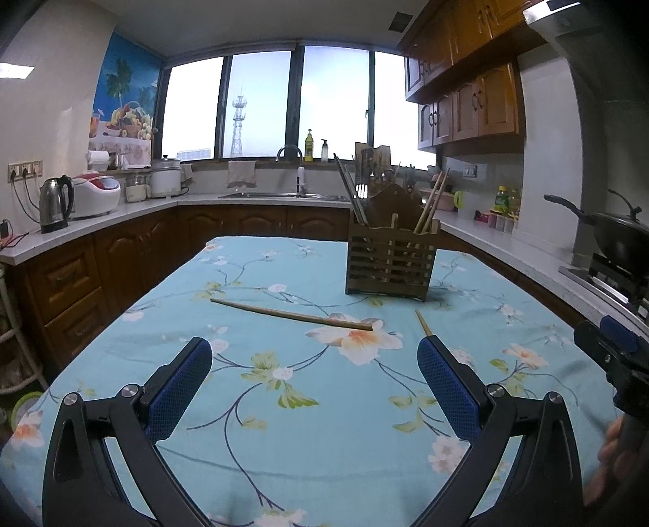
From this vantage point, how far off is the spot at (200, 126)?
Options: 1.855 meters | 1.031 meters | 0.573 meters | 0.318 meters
1.855 meters
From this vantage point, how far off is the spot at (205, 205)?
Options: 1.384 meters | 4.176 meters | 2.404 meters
1.384 meters
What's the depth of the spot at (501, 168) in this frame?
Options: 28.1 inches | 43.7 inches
43.7 inches
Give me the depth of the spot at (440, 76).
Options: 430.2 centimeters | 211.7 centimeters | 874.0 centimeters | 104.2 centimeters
104.2 centimeters
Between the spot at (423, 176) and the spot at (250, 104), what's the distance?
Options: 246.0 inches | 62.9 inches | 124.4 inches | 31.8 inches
62.9 inches
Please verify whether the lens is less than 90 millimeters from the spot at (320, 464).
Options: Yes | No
No
